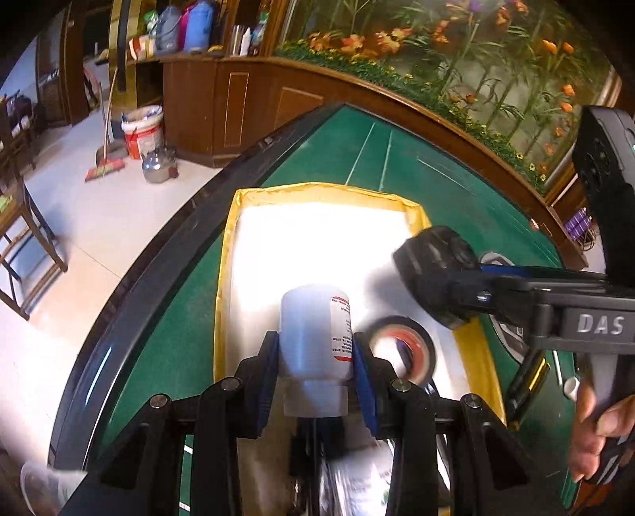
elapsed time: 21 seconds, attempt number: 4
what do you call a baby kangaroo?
a baby kangaroo is called a joey.
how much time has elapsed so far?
21 seconds have elapsed.
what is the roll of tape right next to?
the white bottle
Which one is more distant from the lens: the white plastic bottle located at (315, 341) or the metal kettle located at (158, 165)? Reply in plain English.
Between the white plastic bottle located at (315, 341) and the metal kettle located at (158, 165), the more distant from the lens is the metal kettle.
How far do you reckon the green worktop located at (357, 135) is from the metal kettle located at (158, 165)? In cm, please. Reply in plain English.
Straight-line distance, the green worktop located at (357, 135) to the metal kettle located at (158, 165): 128.9 centimetres.
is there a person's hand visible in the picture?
yes, at the right edge
Which of these two is further from the camera: the surface at (362, 116), the surface at (266, 368)? Reply in plain English.
Out of the surface at (362, 116) and the surface at (266, 368), the one further from the camera is the surface at (362, 116).
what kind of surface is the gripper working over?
it's working over a green tabletop with a dark rim.
Is it the green worktop located at (357, 135) or the shallow tray located at (226, 254) that's closer to the camera? Reply in plain English.
Comparing how far the green worktop located at (357, 135) and the shallow tray located at (226, 254) are from the camera, the nearer is the shallow tray.
